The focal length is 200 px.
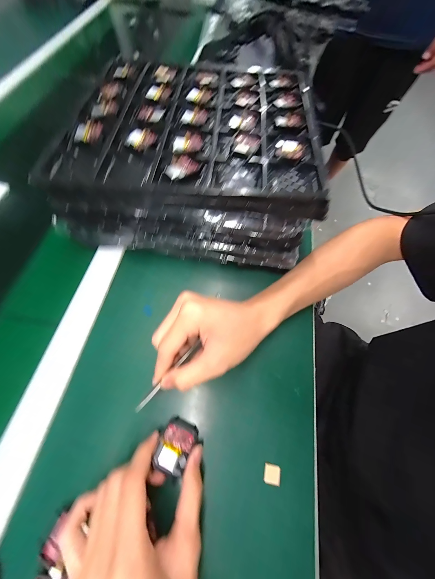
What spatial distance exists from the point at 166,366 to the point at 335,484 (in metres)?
0.346

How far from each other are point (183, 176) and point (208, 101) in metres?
0.164

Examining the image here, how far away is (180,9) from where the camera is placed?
0.790m

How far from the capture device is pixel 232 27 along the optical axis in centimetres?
48.8

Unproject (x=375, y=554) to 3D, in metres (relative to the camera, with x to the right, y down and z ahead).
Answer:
(0.228, 0.383, 0.292)

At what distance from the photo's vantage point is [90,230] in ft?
0.922

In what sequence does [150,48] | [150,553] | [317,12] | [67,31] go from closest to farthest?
[150,553] < [317,12] < [67,31] < [150,48]

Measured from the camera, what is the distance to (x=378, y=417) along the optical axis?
0.277 metres

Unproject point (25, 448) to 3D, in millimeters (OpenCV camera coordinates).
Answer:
(-236, 196, 249)

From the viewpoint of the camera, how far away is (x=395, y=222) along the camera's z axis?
11.42 inches

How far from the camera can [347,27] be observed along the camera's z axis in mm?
453

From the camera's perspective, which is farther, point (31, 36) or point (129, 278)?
point (31, 36)

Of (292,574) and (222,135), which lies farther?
(222,135)

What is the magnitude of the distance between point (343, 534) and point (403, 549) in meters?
0.076

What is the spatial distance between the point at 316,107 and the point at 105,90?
49.4 cm

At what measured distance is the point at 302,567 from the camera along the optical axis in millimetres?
193

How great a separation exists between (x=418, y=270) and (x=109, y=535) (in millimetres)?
439

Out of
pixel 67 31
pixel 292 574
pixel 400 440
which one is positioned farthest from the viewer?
pixel 67 31

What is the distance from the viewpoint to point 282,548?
0.653 ft

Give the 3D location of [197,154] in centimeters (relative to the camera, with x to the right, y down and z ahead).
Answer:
(-2.5, -17.2, 25.6)

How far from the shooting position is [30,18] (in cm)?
78.3

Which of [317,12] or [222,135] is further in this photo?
[317,12]

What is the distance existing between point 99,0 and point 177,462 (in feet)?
4.895
